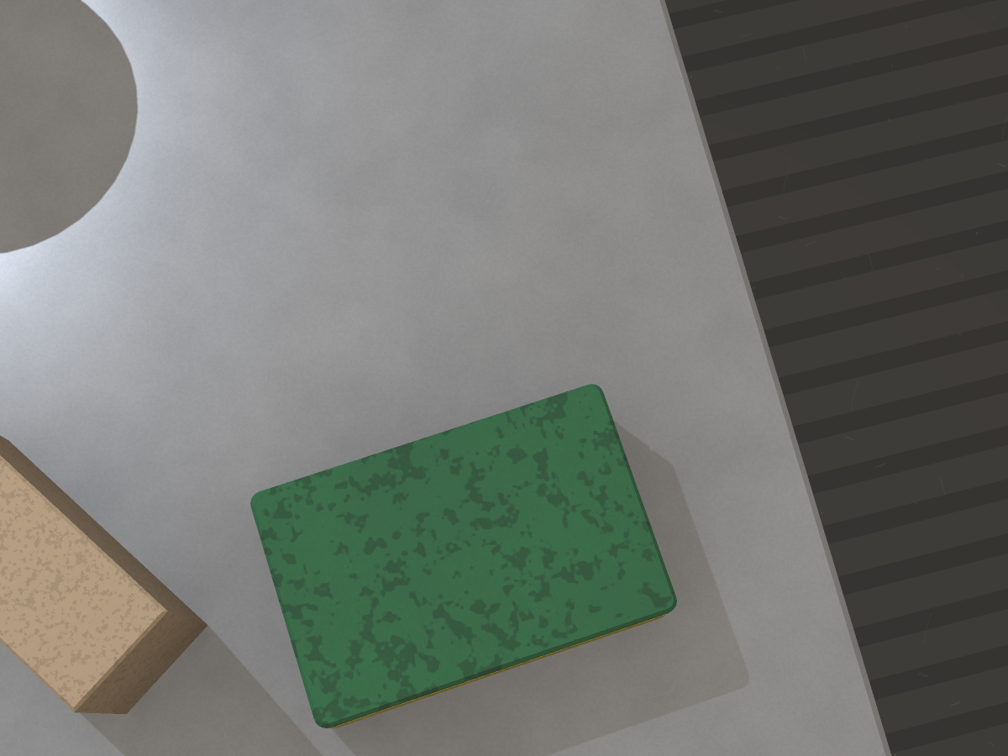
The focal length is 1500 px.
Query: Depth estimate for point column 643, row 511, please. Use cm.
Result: 39.1 cm
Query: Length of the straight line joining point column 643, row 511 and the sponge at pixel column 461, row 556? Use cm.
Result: 4.9 cm
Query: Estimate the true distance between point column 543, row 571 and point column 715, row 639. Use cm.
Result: 5.6 cm
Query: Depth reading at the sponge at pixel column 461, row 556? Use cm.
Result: 38.8 cm
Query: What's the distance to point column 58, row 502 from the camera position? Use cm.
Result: 37.7 cm
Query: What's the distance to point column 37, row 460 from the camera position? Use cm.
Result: 41.8 cm
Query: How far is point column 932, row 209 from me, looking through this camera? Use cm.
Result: 132.4 cm
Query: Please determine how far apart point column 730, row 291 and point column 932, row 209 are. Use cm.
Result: 95.5 cm
